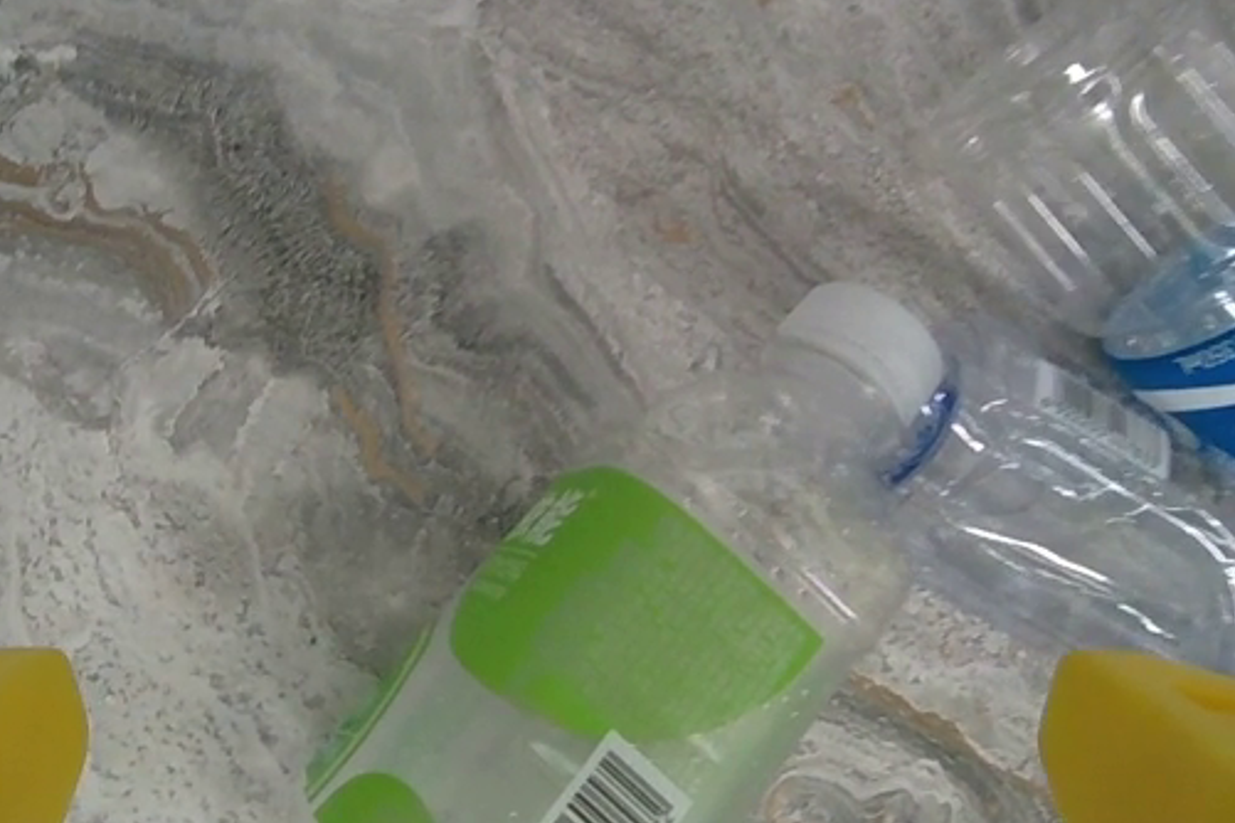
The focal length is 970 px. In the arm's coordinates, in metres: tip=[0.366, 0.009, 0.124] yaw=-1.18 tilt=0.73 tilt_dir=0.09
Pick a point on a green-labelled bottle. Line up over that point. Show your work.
Green-labelled bottle: pixel (634, 686)
Where the gripper would land: (460, 658)
Gap right in the picture: about 0.025 m
Gap up in the picture: about -0.004 m
Picture right, in the arm's axes = (cos(yaw), sin(yaw)) = (cos(-1.18), sin(-1.18)) = (0.381, -0.925)
Picture up, in the arm's axes = (-sin(yaw), cos(yaw)) = (0.925, 0.381)
Move = gap right * picture right + gap up * picture up = 0.025 * (0.381, -0.925) + (-0.004) * (0.925, 0.381) = (0.006, -0.025) m
Target = tip + move = (0.366, 0.009) + (0.006, -0.025) = (0.372, -0.016) m
Distance to move = sqrt(0.006^2 + (-0.025)^2) = 0.026 m
Lined up to begin with (within 0.02 m)? 0.026 >= 0.02, so no
